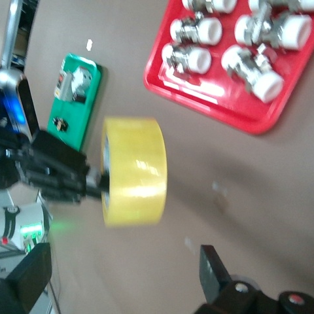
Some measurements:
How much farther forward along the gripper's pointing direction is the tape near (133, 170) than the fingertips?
0.113 meters ahead.
